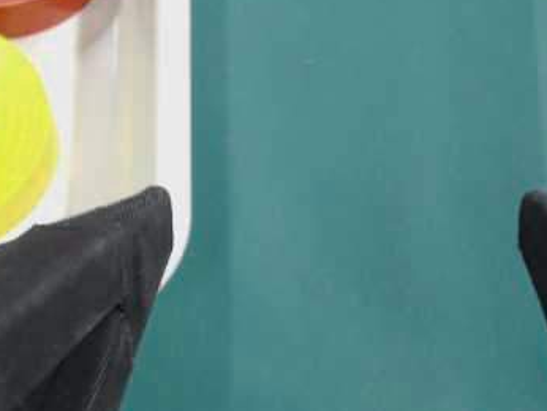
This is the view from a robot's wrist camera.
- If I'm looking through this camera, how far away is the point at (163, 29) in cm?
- 30.0 cm.
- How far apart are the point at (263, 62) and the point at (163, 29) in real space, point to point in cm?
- 5.6 cm.
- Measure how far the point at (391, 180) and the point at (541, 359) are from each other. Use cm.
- 7.4 cm.
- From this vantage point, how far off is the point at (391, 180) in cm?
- 32.9 cm.
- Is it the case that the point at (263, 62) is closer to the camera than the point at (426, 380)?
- No.
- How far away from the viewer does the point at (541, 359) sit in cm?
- 30.4 cm.
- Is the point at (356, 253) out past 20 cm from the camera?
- Yes.
